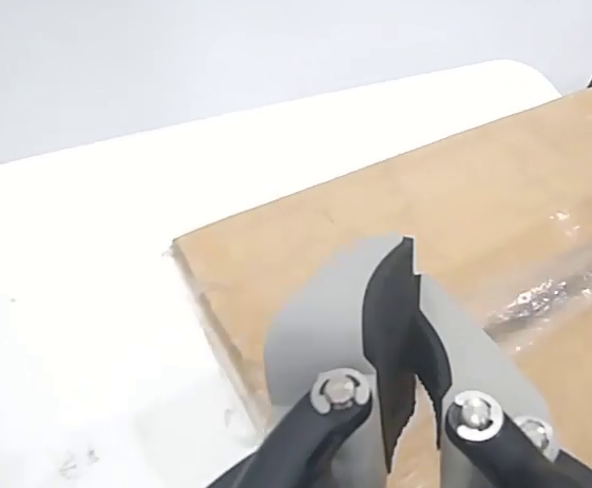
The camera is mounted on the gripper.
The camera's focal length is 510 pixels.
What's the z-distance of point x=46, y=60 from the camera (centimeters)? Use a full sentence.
The range from the camera to point x=46, y=60 is 152.9 cm.

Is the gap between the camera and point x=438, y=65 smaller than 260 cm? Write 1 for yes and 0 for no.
1

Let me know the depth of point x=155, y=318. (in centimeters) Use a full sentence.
Looking through the camera, point x=155, y=318 is about 41.6 cm away.

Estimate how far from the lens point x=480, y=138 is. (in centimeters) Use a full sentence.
The distance from the camera to point x=480, y=138 is 30.1 cm.

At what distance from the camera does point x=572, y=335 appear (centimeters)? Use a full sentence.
Point x=572, y=335 sits 22.3 cm from the camera.

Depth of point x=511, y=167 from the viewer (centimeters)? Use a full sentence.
The z-distance from the camera to point x=511, y=167 is 28.7 cm.

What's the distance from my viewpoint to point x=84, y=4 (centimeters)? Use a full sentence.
Point x=84, y=4 appears at a camera distance of 168.0 cm.

